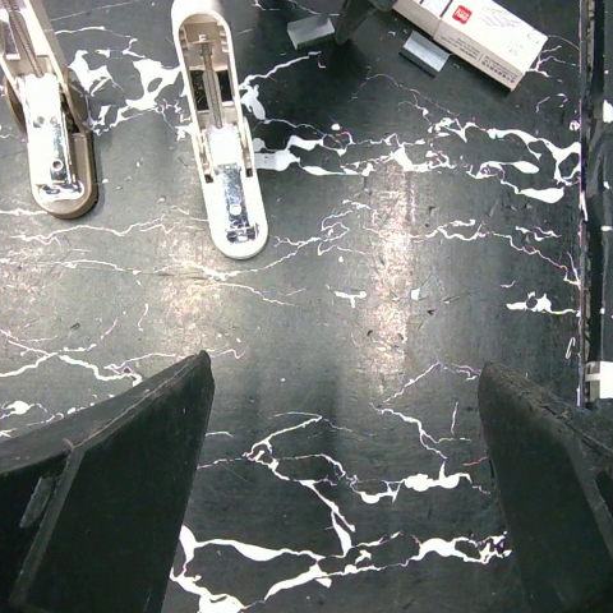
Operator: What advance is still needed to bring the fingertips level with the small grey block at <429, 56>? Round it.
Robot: Something like 21 centimetres.
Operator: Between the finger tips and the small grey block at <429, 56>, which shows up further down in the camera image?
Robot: The finger tips are further down in the camera image.
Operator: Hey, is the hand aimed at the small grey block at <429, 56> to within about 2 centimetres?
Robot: No.
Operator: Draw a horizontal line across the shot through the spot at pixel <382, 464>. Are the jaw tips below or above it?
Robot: The jaw tips appear above the spot at pixel <382, 464> in the shot.
